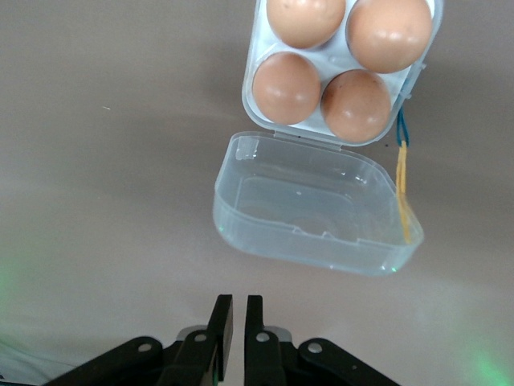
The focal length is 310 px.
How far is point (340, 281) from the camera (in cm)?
35.3
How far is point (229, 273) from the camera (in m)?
0.355
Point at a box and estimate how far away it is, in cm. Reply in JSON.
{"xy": [314, 213], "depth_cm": 16.8}
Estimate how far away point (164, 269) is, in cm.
35.8
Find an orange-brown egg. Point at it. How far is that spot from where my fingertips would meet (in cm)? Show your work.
Where the fingertips would meet: pixel (239, 314), depth ≈ 16.4 cm
Orange-brown egg: pixel (286, 87), depth ≈ 18.4 cm
Ahead = object depth - fingertip depth = 18.4 - 16.4 = 2.0 cm
Right of the fingertips ≈ 2.6 cm
Down from the fingertips ≈ -12.7 cm
Straight-line distance = sqrt(ahead^2 + right^2 + down^2) = sqrt(2.0^2 + 2.6^2 + (-12.7)^2) = 13.1 cm
